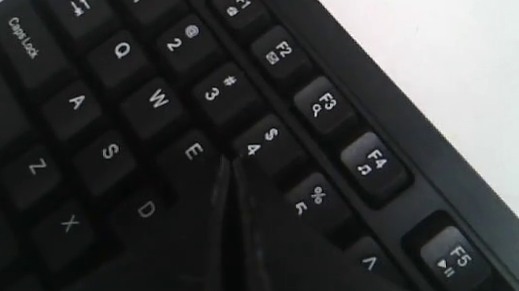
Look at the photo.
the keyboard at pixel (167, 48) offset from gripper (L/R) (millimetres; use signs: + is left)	+18
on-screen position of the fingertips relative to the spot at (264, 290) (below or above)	above
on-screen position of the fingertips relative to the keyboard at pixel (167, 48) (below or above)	below
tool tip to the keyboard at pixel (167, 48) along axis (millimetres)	34
